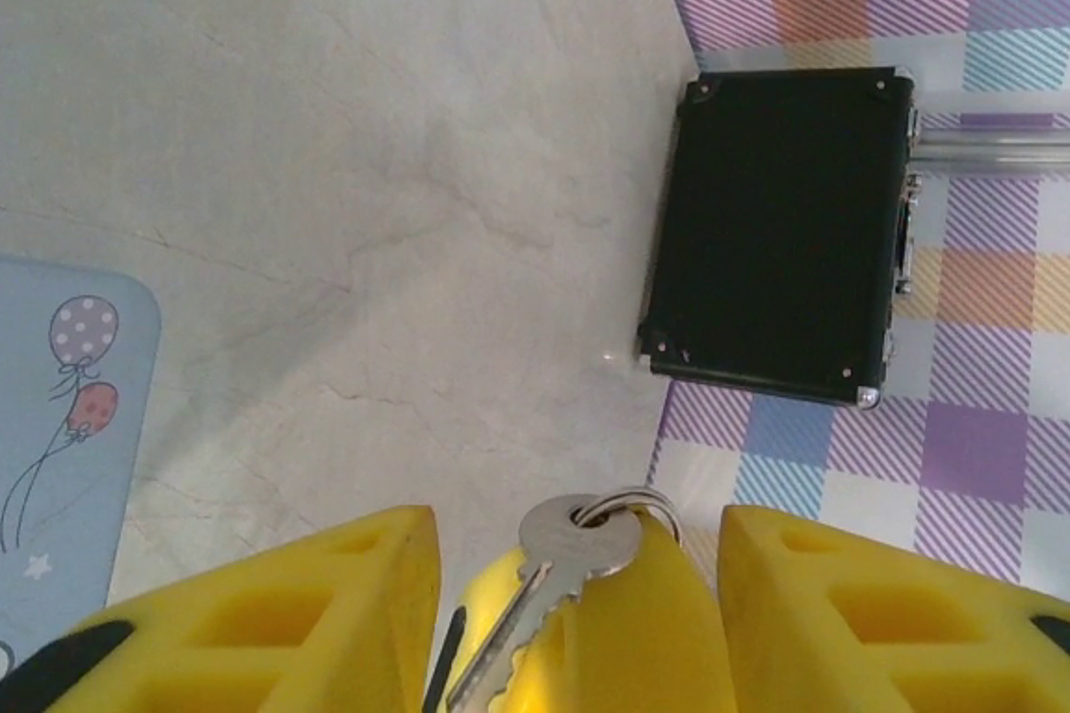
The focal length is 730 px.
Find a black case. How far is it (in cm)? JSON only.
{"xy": [786, 236], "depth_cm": 64.0}
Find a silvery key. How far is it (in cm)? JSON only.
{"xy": [556, 567], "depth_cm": 9.6}
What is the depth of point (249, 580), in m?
0.07
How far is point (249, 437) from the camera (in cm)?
30.9
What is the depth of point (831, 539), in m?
0.08
